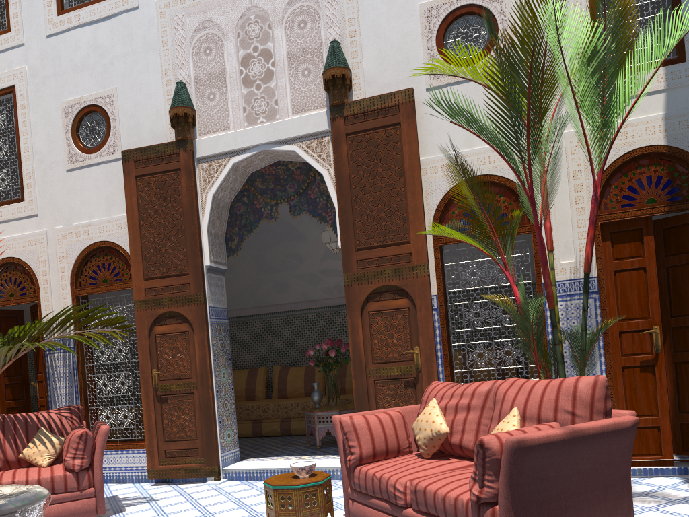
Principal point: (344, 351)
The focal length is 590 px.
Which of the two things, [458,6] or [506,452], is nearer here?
[506,452]

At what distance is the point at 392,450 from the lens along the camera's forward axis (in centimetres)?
291

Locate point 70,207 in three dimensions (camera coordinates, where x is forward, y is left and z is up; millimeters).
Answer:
(4742, 2201, 1158)

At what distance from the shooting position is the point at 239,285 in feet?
22.5

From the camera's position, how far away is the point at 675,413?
3.53 metres

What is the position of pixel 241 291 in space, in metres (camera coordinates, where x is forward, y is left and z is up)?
(6.85, 1.20, 0.70)

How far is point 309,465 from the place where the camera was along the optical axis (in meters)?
2.61

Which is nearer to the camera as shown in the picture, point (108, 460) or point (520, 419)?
point (520, 419)

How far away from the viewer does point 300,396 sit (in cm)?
635

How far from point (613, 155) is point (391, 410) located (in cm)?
201

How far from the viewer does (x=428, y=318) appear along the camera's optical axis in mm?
3774

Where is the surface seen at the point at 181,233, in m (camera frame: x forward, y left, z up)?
(4.33, 1.20, 0.87)

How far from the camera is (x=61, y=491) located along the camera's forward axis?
3434 mm

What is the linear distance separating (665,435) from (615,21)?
2.25 meters

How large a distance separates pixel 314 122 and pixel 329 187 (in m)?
0.46

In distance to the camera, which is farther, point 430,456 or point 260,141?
point 260,141

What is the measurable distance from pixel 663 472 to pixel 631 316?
922mm

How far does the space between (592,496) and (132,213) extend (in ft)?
12.2

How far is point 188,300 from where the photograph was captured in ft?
14.2

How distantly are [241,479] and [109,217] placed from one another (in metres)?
2.29

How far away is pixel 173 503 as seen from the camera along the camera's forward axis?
3.75 metres

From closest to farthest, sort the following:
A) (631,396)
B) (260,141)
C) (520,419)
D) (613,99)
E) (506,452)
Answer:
(506,452), (520,419), (613,99), (631,396), (260,141)

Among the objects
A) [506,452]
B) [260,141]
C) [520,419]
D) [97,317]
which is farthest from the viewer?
[260,141]
